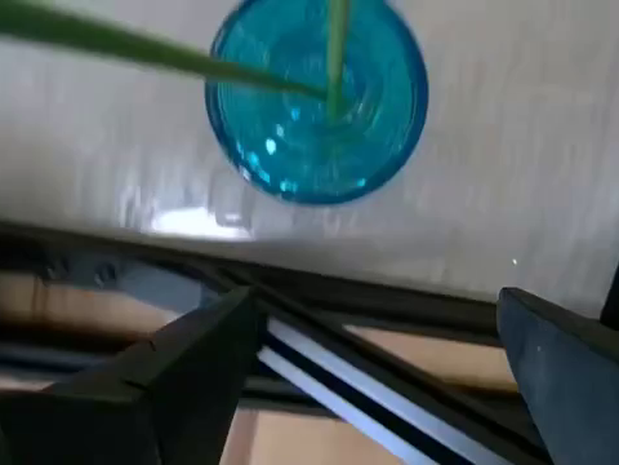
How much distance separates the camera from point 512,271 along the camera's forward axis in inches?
8.95

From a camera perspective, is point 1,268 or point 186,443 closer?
point 186,443

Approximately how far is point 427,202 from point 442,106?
49 mm

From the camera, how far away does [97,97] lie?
0.20 metres

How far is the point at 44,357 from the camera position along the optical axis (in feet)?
0.68

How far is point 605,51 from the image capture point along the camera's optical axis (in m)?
0.20

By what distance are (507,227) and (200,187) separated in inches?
6.46

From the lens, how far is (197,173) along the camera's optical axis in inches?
8.30

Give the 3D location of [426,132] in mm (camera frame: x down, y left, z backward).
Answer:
(-51, -60, -209)

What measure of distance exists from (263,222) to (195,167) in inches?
1.68

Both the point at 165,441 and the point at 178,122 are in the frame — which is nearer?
the point at 165,441

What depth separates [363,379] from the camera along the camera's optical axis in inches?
4.57

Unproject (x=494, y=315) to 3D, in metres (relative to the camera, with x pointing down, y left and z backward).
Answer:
(0.046, -0.102, -0.221)

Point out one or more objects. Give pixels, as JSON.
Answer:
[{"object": "green stem", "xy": [335, 52]}]

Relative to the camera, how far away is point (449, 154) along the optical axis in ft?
0.70

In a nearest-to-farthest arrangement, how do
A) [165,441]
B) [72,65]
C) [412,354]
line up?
1. [165,441]
2. [72,65]
3. [412,354]

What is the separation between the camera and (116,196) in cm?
21.2
